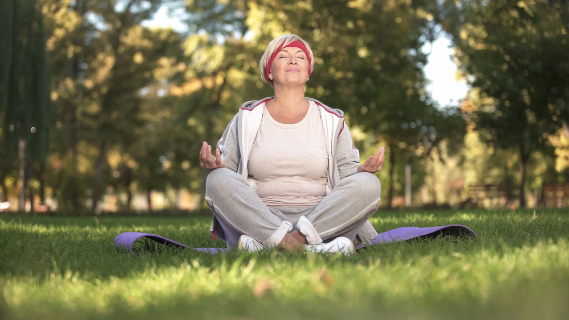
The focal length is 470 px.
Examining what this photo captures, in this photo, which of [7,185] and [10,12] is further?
[7,185]

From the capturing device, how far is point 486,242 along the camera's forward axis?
122 inches

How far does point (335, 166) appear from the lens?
3938 millimetres

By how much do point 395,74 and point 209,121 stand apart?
11935 millimetres

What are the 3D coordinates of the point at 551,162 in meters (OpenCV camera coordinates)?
(15.59, 0.13, 27.59)

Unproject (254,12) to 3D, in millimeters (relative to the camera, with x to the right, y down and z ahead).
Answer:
(-1031, -5085, 16281)

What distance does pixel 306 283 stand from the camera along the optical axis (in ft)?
6.63

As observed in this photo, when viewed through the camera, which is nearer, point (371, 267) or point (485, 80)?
point (371, 267)

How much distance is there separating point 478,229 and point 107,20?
2466 centimetres

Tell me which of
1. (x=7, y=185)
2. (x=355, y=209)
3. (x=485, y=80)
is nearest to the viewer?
(x=355, y=209)

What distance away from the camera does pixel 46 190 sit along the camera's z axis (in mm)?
32562

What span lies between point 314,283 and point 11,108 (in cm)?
1306

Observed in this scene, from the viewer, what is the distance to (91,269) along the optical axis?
278 cm

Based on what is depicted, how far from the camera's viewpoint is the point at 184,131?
26.8 m

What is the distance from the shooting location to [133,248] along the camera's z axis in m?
3.81

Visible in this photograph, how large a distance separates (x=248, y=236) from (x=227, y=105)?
2180 centimetres

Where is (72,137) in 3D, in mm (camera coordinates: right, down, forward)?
(-11328, -1186, 25219)

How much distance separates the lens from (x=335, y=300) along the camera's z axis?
1768 mm

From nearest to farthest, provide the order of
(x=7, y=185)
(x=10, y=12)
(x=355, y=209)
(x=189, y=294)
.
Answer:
1. (x=189, y=294)
2. (x=355, y=209)
3. (x=10, y=12)
4. (x=7, y=185)

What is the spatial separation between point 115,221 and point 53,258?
26.9 feet

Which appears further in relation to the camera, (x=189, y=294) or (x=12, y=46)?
(x=12, y=46)

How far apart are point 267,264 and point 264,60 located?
7.18 feet

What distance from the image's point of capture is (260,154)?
388 centimetres
